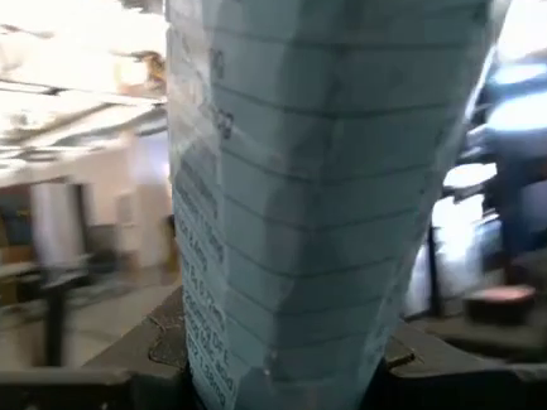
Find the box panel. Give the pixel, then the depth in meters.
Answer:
[325, 198], 0.048 meters

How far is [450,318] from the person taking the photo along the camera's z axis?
0.96 m

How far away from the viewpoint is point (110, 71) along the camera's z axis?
3412 millimetres

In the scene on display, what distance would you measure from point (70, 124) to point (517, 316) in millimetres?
3413

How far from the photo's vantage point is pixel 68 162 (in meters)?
3.31

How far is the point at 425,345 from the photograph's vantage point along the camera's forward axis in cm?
6.5

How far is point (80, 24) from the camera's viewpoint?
302.0 centimetres

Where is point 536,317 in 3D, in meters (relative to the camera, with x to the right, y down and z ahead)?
(0.546, 0.237, 0.916)

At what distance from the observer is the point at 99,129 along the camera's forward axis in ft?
11.12

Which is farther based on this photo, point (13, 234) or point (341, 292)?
point (13, 234)

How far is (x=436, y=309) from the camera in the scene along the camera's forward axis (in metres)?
0.99

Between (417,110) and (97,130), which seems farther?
(97,130)

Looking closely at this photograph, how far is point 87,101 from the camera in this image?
3.34m

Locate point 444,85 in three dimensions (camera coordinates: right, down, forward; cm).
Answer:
(1.7, -1.2, 4.5)

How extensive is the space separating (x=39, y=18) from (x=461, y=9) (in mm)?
3610

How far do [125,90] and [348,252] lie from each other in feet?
12.44

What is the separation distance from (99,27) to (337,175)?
11.865ft

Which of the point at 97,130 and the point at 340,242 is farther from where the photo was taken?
the point at 97,130
